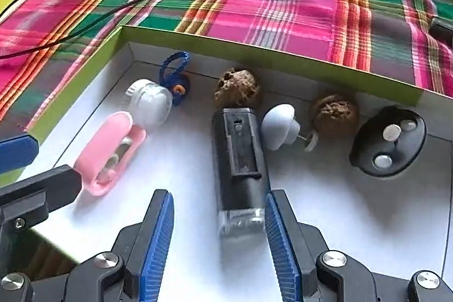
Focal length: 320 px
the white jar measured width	30 mm.
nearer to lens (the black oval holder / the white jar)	The black oval holder.
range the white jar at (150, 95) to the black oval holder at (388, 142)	135 mm.
